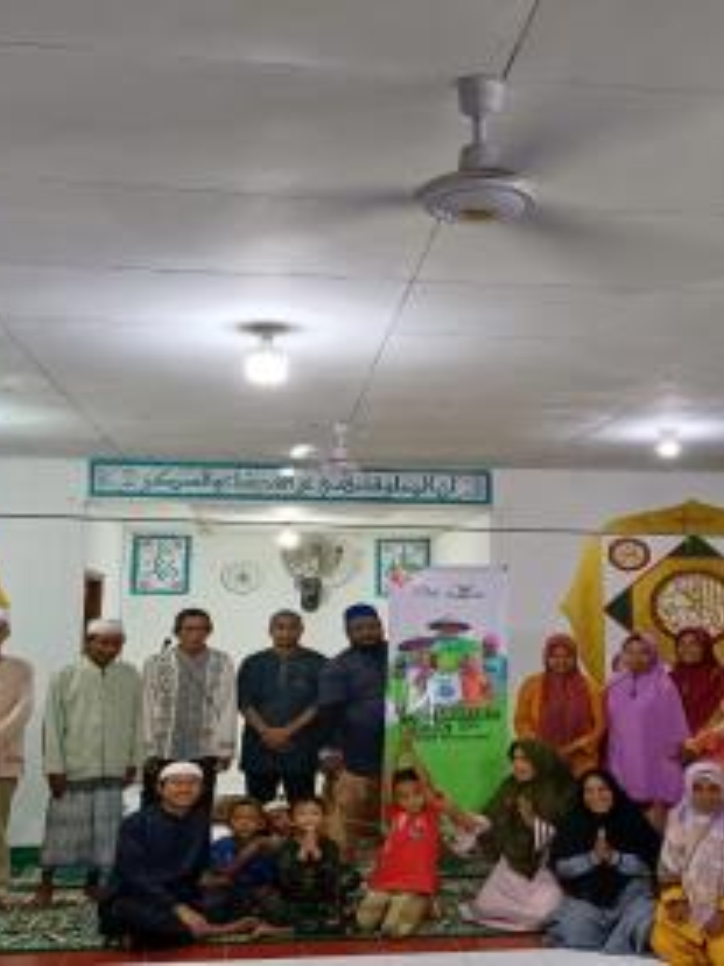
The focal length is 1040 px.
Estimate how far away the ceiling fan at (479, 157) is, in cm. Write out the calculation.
Opposite edges: (471, 74), (471, 221)
Physical size ≈ 28.9 cm
Size in the image = 221 - 74 = 147 px
Distance from the camera = focal length * physical size / size in the image = 1040 * 28.9 / 147 = 204.5 cm
